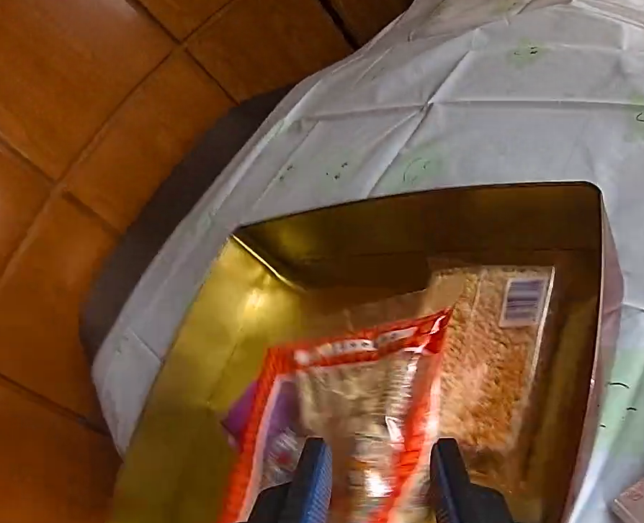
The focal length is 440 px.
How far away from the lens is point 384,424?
0.177m

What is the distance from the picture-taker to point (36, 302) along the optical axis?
2.499ft

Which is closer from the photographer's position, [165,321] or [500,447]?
[500,447]

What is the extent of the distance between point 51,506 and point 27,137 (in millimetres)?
808

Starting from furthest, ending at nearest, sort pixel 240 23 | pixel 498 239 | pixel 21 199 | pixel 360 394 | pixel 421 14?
pixel 240 23 → pixel 21 199 → pixel 421 14 → pixel 498 239 → pixel 360 394

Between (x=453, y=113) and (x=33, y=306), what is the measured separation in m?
0.827

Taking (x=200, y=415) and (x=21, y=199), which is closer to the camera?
(x=200, y=415)

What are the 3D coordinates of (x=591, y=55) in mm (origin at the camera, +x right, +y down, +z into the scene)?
(227, -196, 312)

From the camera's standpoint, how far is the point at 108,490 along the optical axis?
2.934 feet

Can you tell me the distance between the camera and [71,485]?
0.824 metres

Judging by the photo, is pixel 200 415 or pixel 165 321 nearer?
pixel 200 415

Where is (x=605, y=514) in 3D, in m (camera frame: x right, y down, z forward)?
(0.117, 0.102, 0.134)

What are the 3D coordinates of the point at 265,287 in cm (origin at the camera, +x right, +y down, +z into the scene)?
(-4.8, 2.1, 37.5)

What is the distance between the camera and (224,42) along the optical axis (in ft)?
3.026

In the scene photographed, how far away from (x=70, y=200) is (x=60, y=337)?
277 mm

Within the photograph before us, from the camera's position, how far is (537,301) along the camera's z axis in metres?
0.180

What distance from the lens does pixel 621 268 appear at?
0.635 ft

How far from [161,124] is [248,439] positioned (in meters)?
0.815

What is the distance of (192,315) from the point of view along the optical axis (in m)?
0.329

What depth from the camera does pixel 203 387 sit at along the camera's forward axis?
33.1cm

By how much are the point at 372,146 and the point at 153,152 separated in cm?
62.9

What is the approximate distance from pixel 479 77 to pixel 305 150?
8.17 inches

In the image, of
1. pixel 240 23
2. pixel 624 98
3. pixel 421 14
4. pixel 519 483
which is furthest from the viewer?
pixel 240 23
